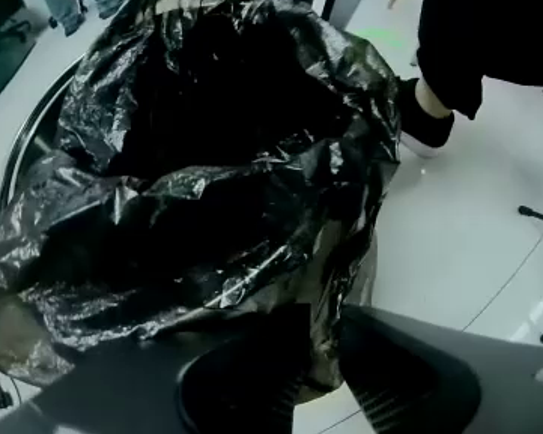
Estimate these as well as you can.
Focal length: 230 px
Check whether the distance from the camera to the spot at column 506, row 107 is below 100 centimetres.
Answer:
Yes
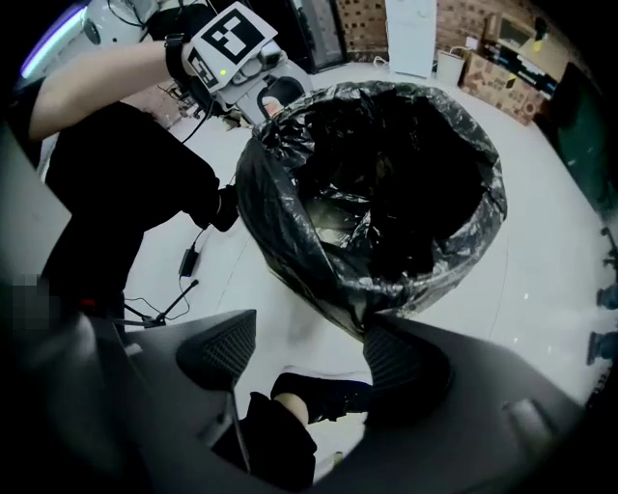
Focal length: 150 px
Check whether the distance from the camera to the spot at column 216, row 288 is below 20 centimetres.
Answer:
No
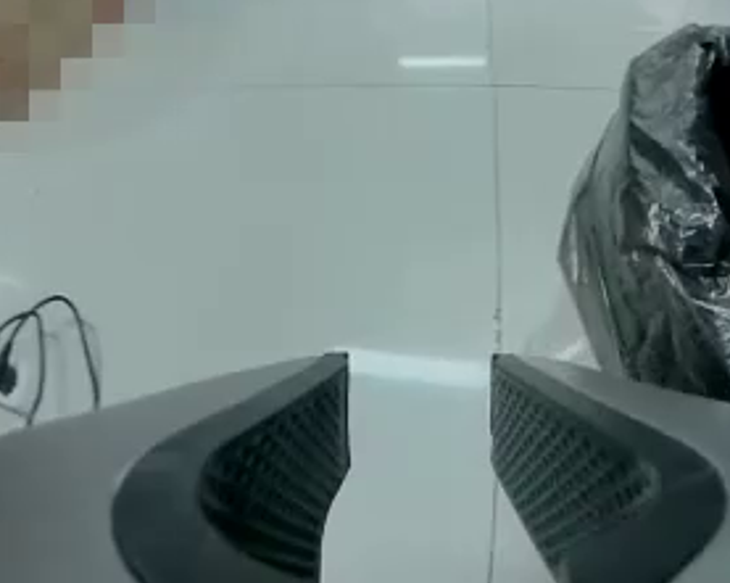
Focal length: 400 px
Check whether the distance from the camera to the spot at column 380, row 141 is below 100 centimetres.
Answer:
Yes
